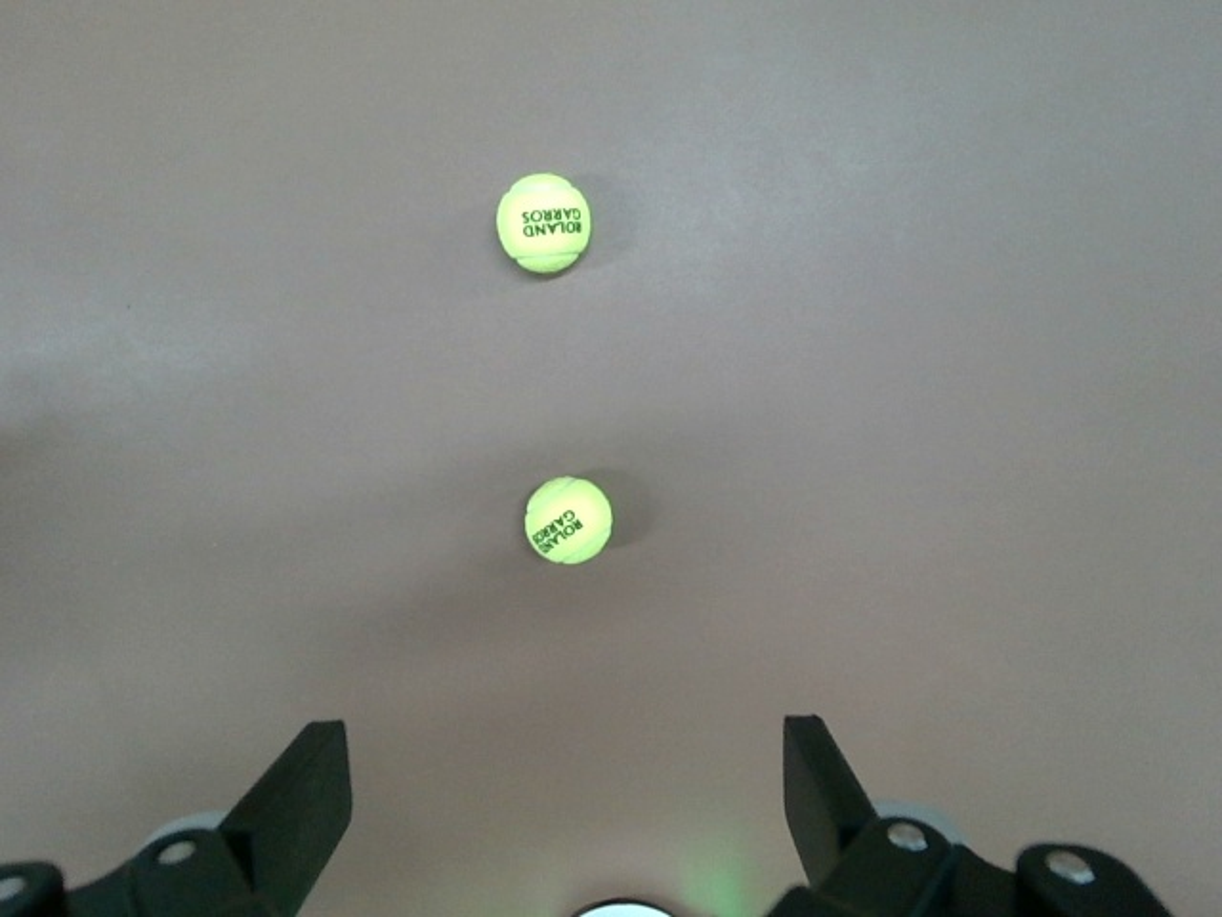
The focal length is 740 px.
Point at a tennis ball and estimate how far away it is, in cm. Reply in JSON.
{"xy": [545, 211], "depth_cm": 51.0}
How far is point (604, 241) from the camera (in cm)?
57.3
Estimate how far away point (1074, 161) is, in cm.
55.9
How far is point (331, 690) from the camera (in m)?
0.646
